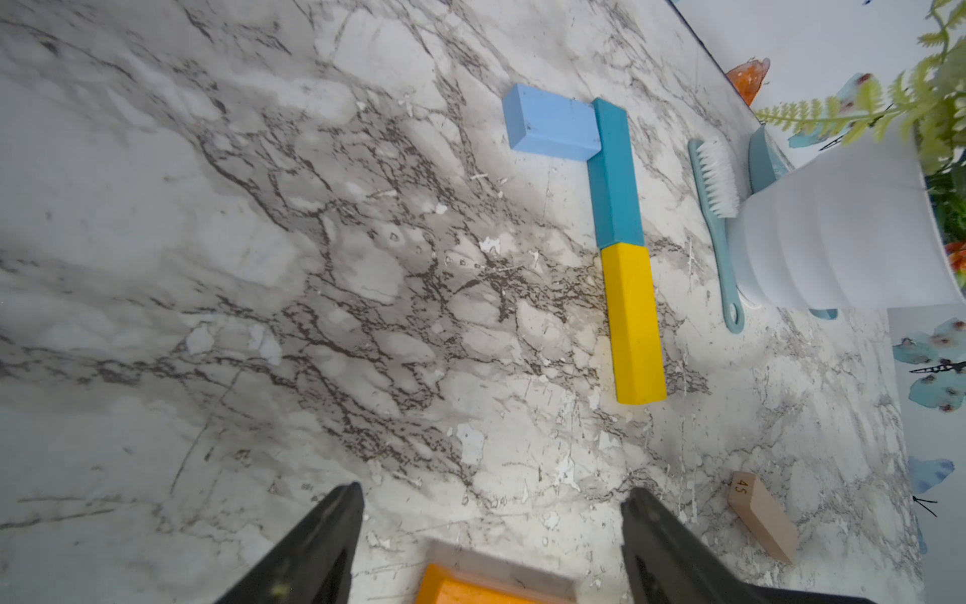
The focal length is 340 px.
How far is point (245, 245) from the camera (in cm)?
12.0
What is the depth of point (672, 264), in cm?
25.9
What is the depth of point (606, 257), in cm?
21.0
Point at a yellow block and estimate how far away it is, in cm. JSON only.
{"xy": [629, 282], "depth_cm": 20.3}
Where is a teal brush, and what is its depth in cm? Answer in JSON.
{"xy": [709, 154], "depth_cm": 29.1}
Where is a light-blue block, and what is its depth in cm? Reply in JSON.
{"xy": [551, 124], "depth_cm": 18.9}
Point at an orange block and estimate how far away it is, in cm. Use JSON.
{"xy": [448, 586], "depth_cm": 12.5}
